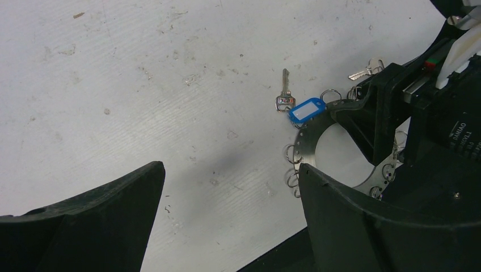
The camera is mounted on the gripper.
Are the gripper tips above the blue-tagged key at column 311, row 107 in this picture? nope
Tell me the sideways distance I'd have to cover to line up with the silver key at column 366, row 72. right by 16.6 cm
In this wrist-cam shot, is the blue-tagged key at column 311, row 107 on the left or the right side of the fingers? right
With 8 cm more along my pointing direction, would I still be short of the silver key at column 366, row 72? yep
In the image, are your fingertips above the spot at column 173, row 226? yep
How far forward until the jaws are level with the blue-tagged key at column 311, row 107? 13.5 cm
